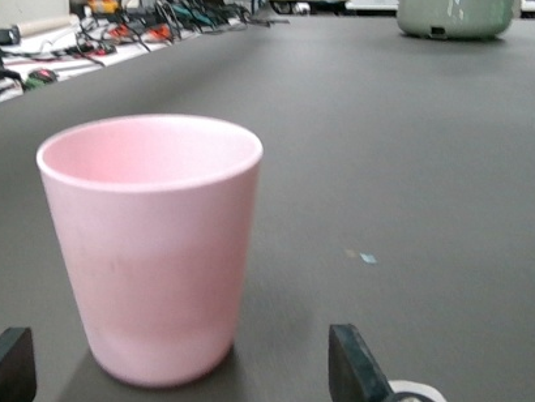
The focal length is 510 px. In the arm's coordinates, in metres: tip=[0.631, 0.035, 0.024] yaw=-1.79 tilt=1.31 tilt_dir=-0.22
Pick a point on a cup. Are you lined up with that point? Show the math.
Cup: pixel (150, 244)
Going straight down, the gripper lands at: (185, 360)
Gap right in the image ≈ -0.008 m
Gap up in the image ≈ -0.003 m
Image right, in the arm's axes = (cos(yaw), sin(yaw)) = (cos(-1.79), sin(-1.79)) = (-0.217, -0.976)
Image up, in the arm's axes = (-sin(yaw), cos(yaw)) = (0.976, -0.217)
Move = gap right × image right + gap up × image up = -0.008 × (-0.217, -0.976) + (-0.003) × (0.976, -0.217) = (-0.001, 0.008) m
Target = tip + move = (0.631, 0.035) + (-0.001, 0.008) = (0.630, 0.043) m
Distance to move = √((-0.001)² + 0.008²) = 0.008 m
Lined up (within 0.02 m)? 0.008 < 0.02, so yes
